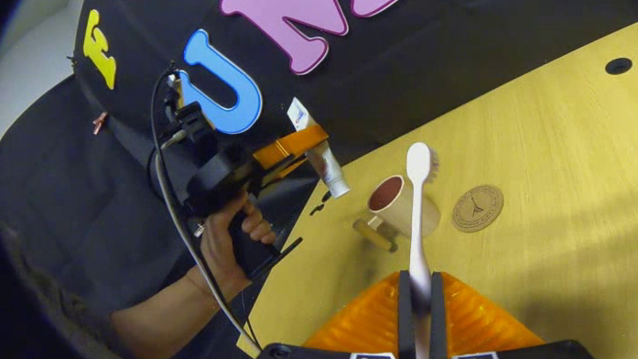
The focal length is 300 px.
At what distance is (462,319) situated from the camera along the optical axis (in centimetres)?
8.9

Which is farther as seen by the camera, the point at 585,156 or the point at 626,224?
the point at 585,156

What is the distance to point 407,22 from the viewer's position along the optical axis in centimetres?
48.1

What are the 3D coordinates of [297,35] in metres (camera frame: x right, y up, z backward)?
(-0.066, 0.349, -0.575)

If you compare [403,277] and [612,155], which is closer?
[403,277]

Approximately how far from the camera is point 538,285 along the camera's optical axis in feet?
0.740

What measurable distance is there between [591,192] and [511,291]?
16.2 centimetres

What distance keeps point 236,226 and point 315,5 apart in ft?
1.601

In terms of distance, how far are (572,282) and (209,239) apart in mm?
402

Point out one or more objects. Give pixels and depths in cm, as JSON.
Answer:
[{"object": "round tan coaster", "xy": [477, 208], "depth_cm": 38.0}, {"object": "small brown-lined cup", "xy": [395, 202], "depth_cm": 40.6}]

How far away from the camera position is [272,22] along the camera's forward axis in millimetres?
563

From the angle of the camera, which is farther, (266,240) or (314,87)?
(314,87)

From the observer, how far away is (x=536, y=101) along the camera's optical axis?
15.96 inches

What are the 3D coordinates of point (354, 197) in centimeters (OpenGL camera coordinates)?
(9.3, -5.3, -77.1)

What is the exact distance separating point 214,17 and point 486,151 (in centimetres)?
69.6

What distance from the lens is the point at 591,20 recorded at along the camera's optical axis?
0.301 metres

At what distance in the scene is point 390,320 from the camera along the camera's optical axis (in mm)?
98

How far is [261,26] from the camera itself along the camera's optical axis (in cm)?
57.8
